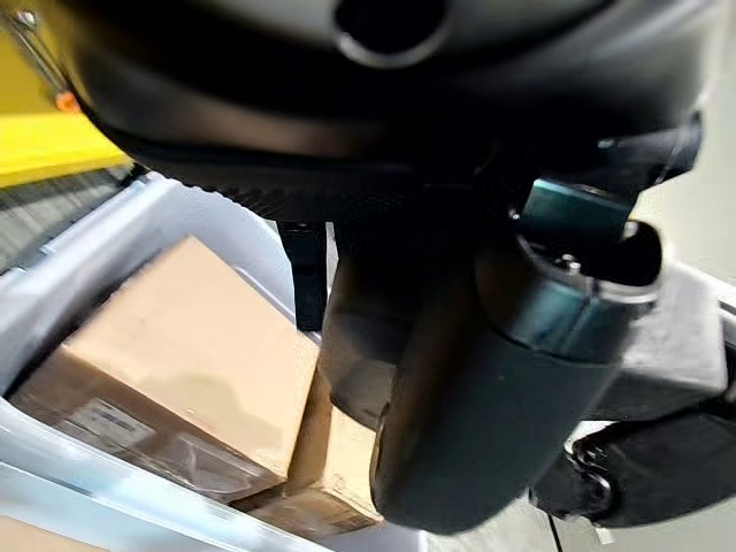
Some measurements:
<question>Of point column 283, row 228 and point column 167, row 280, which lies nearer to the camera?</question>
<answer>point column 283, row 228</answer>
<question>Range to point column 159, row 441? In mm, please. Leave out the unit.</question>
<answer>358</answer>
<question>camera to point column 407, row 495 distance pls
In mm, please. Leave out the unit.</question>
<answer>92</answer>
